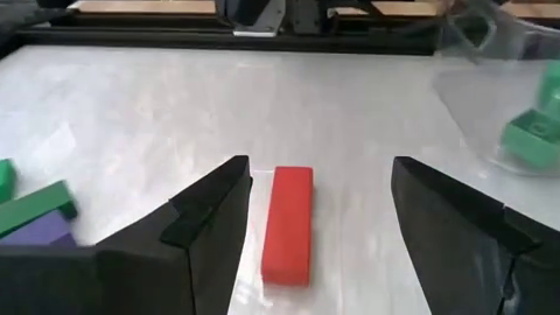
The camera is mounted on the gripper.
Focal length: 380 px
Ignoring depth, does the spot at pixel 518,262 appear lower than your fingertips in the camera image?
Yes.

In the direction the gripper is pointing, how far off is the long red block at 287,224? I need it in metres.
I'd say 0.086 metres.

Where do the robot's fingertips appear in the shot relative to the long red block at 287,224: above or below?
The robot's fingertips appear above the long red block at 287,224 in the shot.

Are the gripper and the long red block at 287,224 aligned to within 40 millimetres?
no

